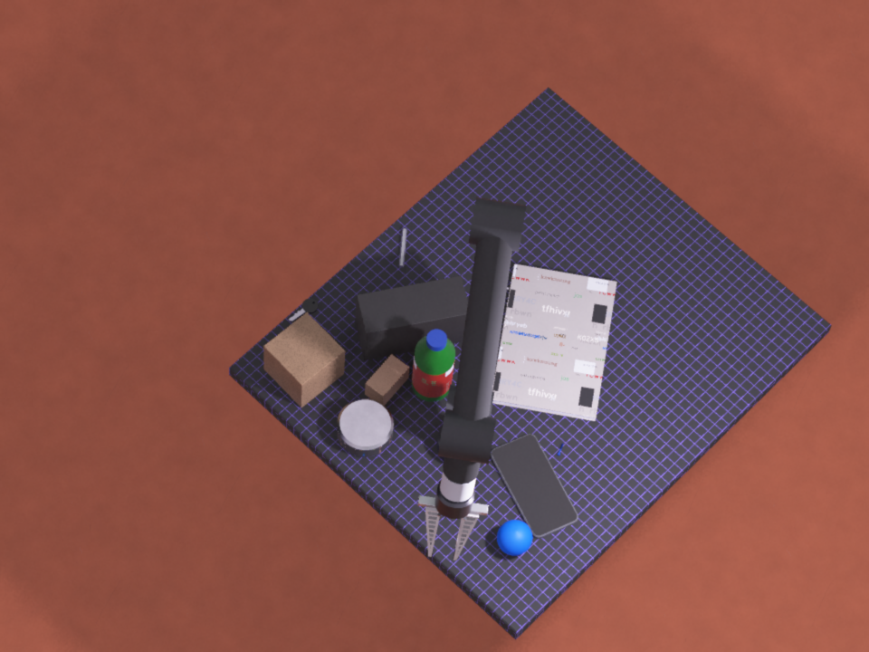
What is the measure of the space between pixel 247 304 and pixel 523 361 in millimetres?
1045

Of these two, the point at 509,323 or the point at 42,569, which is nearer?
the point at 509,323

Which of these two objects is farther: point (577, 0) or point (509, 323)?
point (577, 0)

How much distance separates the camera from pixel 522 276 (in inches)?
160.73

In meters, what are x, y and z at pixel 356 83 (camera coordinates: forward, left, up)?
(5.164, 0.154, 0.477)

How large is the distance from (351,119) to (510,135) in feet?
3.173

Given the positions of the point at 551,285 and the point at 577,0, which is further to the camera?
the point at 577,0

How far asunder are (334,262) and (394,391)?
1033mm

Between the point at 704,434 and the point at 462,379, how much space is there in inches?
29.03

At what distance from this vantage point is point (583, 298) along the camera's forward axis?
4.071m

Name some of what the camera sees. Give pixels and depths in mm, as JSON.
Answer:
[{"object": "bottle", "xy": [433, 366], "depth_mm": 3890}, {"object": "ball", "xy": [514, 537], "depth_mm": 3846}]

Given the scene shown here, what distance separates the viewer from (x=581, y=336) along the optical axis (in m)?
4.042

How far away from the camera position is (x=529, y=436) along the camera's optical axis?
3.966 metres

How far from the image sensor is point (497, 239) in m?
3.378

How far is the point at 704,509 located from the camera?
4.799 metres

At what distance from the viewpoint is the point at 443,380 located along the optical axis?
12.904ft

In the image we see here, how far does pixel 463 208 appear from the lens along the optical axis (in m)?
4.145

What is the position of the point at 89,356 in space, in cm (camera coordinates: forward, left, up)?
(487.1, 64.1, -5.6)
